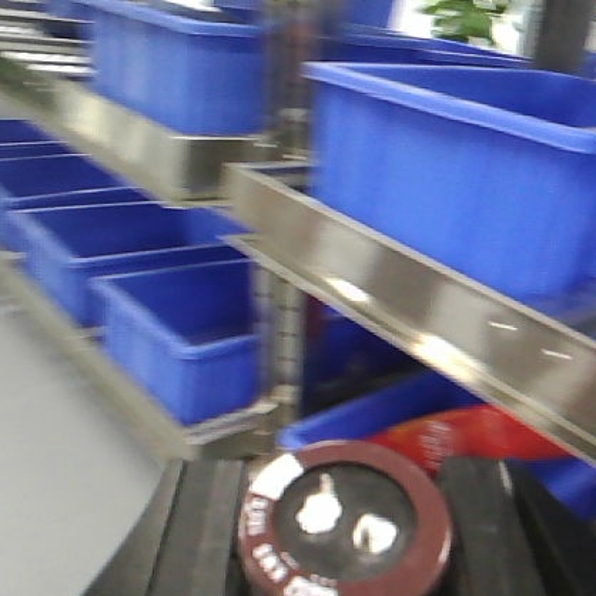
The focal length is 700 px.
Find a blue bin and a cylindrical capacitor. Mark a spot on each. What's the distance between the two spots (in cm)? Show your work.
Blue bin: pixel (528, 156), depth ~ 63.4 cm
Cylindrical capacitor: pixel (345, 549), depth ~ 9.9 cm
Difference across the image ~ 24.4 cm
Depth difference = 63.4 - 9.9 = 53.5 cm
Straight-line distance = sqrt(difference across the image**2 + depth difference**2) = sqrt(24.4**2 + 53.5**2) = 58.8 cm
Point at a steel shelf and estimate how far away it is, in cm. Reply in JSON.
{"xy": [528, 358], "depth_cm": 62.7}
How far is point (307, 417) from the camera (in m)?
1.217
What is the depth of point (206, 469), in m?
0.114
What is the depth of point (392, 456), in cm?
10.9
